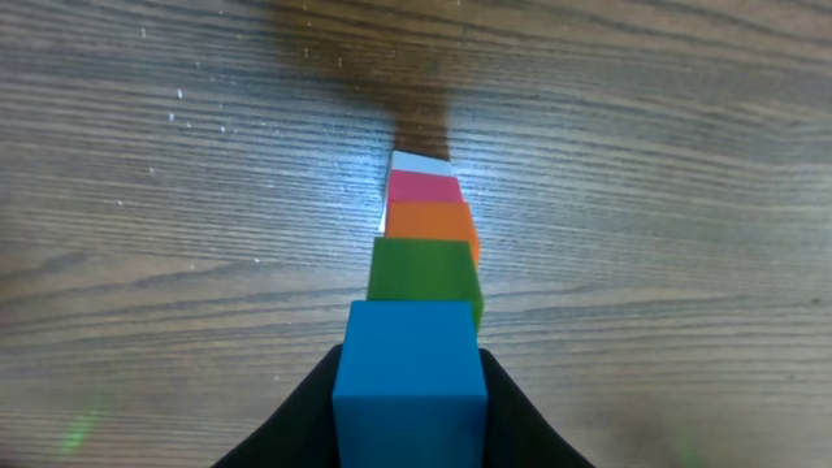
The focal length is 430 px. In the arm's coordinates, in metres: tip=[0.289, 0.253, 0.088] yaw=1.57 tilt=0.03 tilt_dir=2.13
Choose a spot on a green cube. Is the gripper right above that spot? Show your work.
Green cube: at (423, 272)
Going straight down, the gripper lands at: (415, 369)
Error right in the image ≈ 0.001 m
Error up in the image ≈ 0.019 m
Image right, in the arm's axes = (cos(yaw), sin(yaw)) = (cos(1.57), sin(1.57)) = (0.001, 1.000)
Image up, in the arm's axes = (-sin(yaw), cos(yaw)) = (-1.000, 0.001)
Move = error right × image right + error up × image up = 0.001 × (0.001, 1.000) + 0.019 × (-1.000, 0.001) = (-0.019, 0.001) m
Goal = tip + move = (0.289, 0.253) + (-0.019, 0.001) = (0.270, 0.254) m
Distance to move = √((-0.019)² + 0.001²) = 0.019 m
Lined up (within 0.02 m)? 0.019 < 0.02, so yes
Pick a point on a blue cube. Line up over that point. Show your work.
Blue cube: at (408, 358)
Going straight down, the gripper lands at: (415, 369)
Error right in the image ≈ -0.002 m
Error up in the image ≈ 0.017 m
Image right, in the arm's axes = (cos(yaw), sin(yaw)) = (cos(1.57), sin(1.57)) = (0.001, 1.000)
Image up, in the arm's axes = (-sin(yaw), cos(yaw)) = (-1.000, 0.001)
Move = error right × image right + error up × image up = -0.002 × (0.001, 1.000) + 0.017 × (-1.000, 0.001) = (-0.017, -0.002) m
Goal = tip + move = (0.289, 0.253) + (-0.017, -0.002) = (0.272, 0.251) m
Distance to move = √((-0.017)² + (-0.002)²) = 0.017 m
Lined up to begin with (within 0.02 m)? 0.017 < 0.02, so yes
